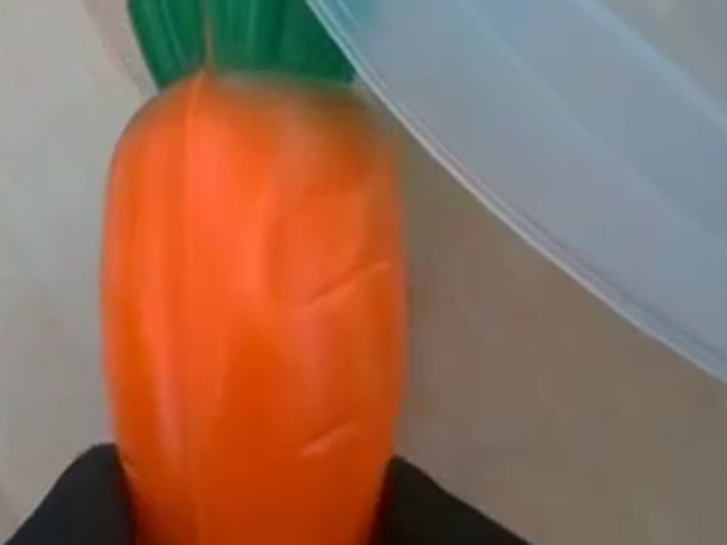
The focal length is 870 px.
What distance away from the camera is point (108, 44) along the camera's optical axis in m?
0.140

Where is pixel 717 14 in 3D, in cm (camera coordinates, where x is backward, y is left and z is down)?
(-13.6, -4.8, -3.6)

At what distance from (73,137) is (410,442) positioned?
0.071 metres

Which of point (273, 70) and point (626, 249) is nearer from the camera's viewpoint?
point (273, 70)

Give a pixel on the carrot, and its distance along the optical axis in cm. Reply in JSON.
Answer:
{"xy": [252, 370], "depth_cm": 8.5}

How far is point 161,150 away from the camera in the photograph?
9.0cm

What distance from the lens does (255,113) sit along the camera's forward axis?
9.3 cm

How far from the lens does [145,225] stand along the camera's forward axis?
0.292 feet

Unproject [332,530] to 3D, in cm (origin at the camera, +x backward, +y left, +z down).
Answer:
(-8.8, 0.3, 2.7)

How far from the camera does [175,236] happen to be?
8.8 centimetres

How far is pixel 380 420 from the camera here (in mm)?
91

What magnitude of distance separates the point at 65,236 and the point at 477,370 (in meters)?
0.064

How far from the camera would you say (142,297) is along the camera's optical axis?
8.8cm

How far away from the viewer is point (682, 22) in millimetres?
136

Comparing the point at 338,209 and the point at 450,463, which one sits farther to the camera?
the point at 450,463

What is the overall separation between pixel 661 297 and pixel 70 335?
0.081 meters

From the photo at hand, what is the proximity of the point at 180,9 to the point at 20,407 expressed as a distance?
0.200ft
